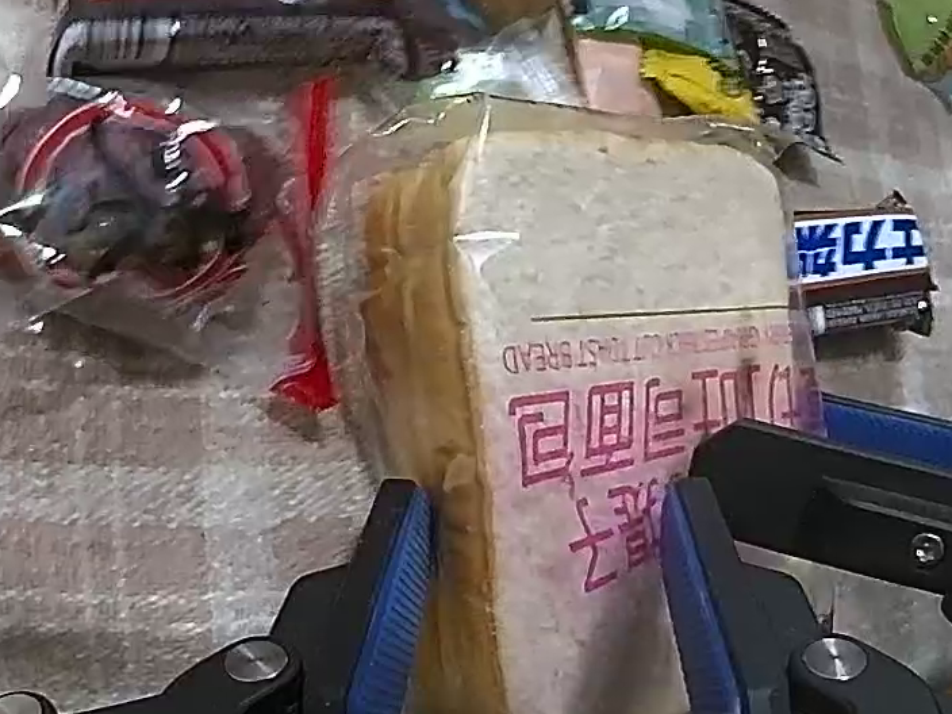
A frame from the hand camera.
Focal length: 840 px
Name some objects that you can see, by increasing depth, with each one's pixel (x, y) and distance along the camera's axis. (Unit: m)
yellow candy wrapper: [697, 83], 0.204 m
brown candy bar: [858, 268], 0.204 m

